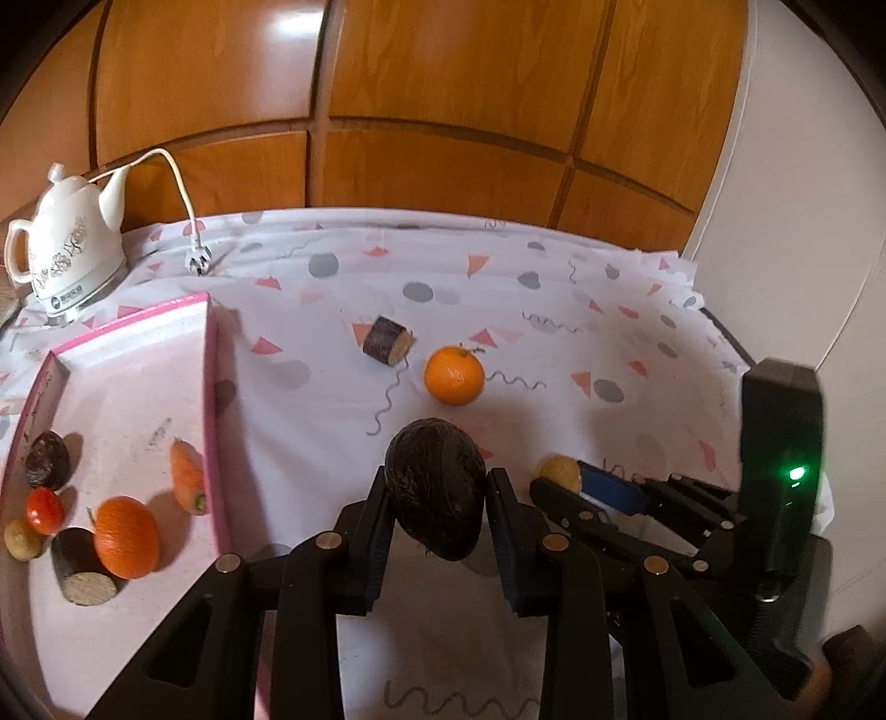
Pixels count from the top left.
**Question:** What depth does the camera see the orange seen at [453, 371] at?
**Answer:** About 8.5 inches

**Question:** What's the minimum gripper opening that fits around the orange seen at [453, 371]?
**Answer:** About 1.5 inches

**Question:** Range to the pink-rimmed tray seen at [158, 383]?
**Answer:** About 7.2 inches

